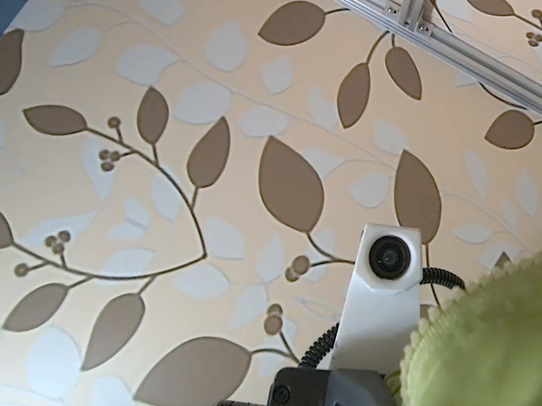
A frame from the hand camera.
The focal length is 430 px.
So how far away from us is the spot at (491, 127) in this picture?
0.682 meters.
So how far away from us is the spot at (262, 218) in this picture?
0.707 meters.
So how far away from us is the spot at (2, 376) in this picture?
0.719 meters.
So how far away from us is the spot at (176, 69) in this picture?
0.763 meters.
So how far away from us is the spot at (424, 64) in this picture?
0.716 meters.
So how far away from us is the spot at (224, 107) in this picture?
0.743 meters.
